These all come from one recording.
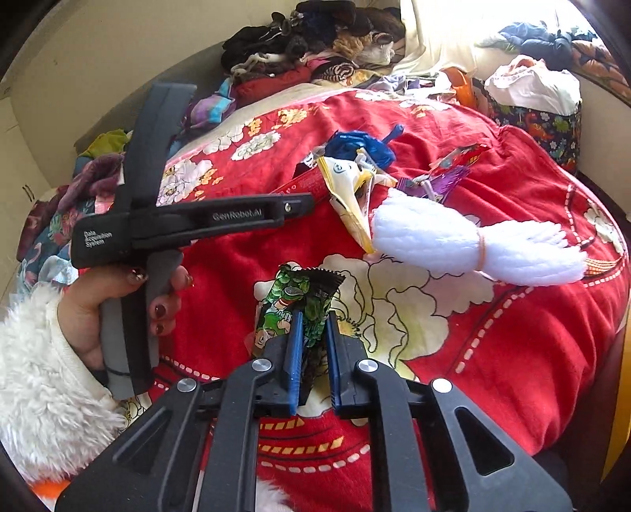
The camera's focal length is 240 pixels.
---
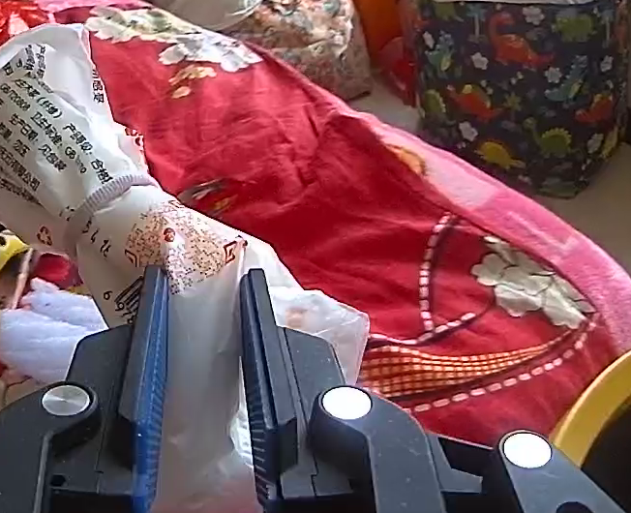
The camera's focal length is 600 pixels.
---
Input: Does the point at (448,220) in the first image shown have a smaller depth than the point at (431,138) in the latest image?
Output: yes
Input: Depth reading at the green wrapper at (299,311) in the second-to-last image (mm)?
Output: 125
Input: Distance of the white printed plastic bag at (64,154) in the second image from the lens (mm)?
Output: 147
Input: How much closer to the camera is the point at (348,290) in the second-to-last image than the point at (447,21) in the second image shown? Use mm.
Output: 995
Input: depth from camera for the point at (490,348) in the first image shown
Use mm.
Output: 106
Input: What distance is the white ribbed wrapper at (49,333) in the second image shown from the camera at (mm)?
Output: 229
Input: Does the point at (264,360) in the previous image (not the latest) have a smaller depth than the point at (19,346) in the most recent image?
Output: yes
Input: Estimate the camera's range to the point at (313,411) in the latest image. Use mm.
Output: 86
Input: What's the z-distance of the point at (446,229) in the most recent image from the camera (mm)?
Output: 354
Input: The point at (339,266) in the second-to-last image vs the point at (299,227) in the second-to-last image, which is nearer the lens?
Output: point at (339,266) in the second-to-last image
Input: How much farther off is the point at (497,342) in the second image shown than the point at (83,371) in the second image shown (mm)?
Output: 214
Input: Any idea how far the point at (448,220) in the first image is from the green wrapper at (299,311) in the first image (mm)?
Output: 100
